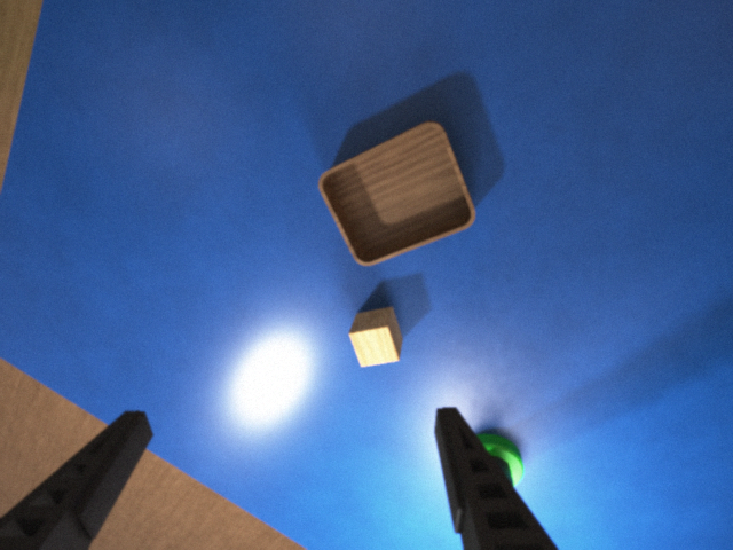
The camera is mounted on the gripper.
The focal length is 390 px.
Query: Report the depth value at the tray located at (399, 195).
Result: Approx. 42.0 centimeters.
Query: Report the depth value at the block located at (376, 337).
Result: Approx. 44.4 centimeters.
Query: Report the depth value at pixel (178, 516).
Result: Approx. 218.7 centimeters.
